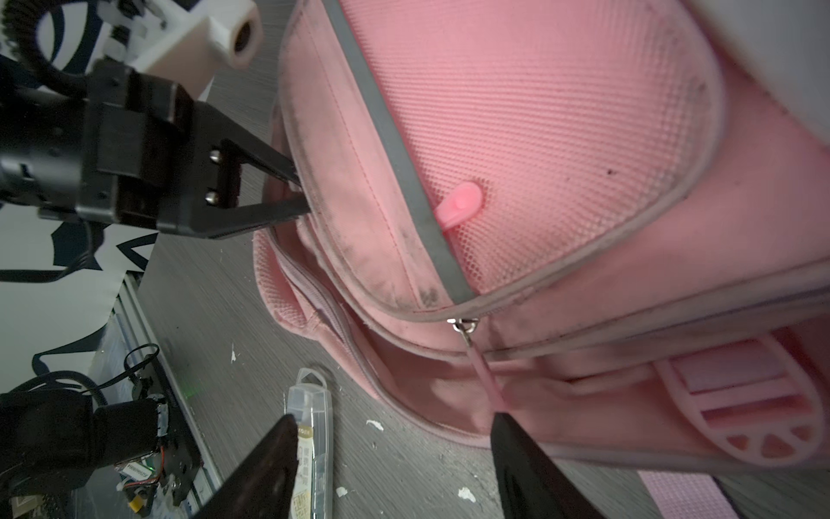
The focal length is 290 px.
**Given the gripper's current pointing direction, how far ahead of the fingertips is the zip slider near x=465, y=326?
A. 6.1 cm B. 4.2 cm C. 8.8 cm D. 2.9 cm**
B. 4.2 cm

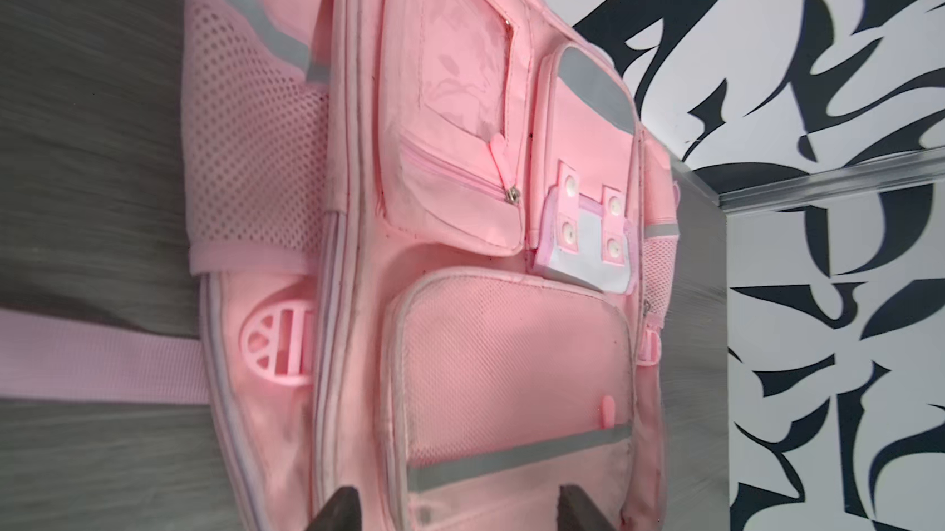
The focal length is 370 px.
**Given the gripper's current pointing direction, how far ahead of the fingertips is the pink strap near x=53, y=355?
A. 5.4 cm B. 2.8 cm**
A. 5.4 cm

